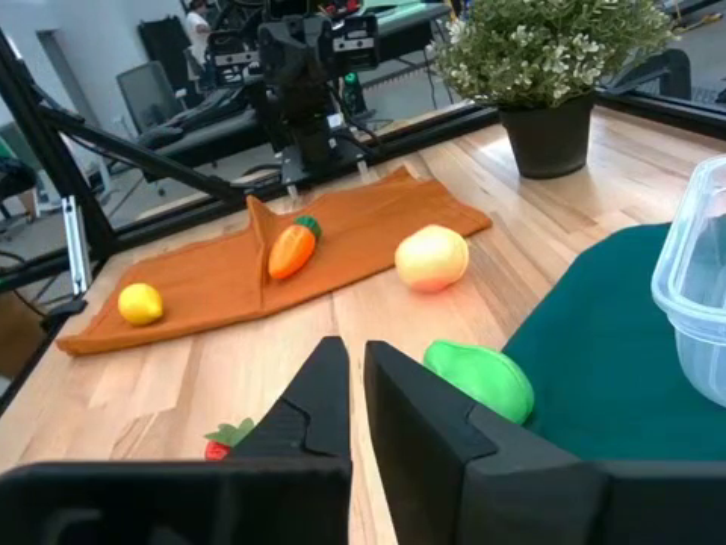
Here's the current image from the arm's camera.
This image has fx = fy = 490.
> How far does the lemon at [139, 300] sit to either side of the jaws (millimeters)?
174 millimeters to the left
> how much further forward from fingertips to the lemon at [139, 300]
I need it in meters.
0.365 meters
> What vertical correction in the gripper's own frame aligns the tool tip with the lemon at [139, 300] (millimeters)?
143 millimeters down
